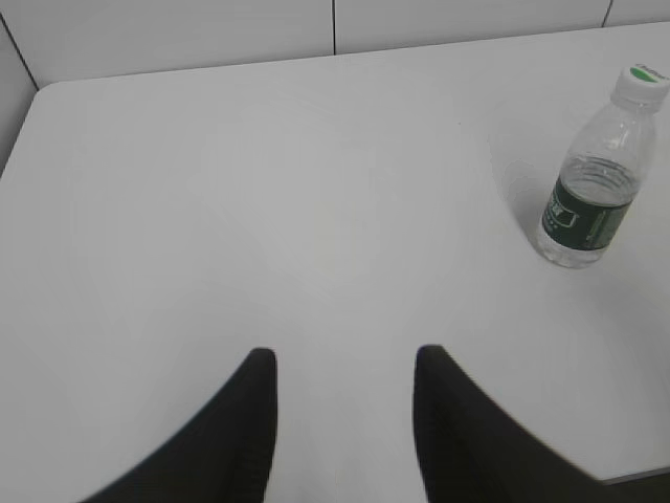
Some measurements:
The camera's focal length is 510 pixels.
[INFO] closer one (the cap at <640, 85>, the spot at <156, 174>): The cap at <640, 85>
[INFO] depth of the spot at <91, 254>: 43.0 cm
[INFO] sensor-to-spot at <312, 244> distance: 43.4 cm
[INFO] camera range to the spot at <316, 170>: 50.0 cm
